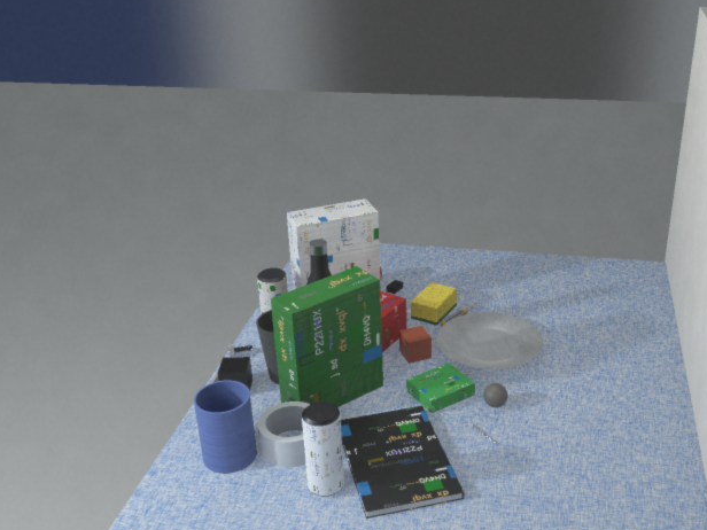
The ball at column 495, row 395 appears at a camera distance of 1.4 m.
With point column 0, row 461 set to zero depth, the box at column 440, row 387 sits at -1.2 m.
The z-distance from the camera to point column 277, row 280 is 1.5 m.
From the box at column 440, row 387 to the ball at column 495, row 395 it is 0.1 m.
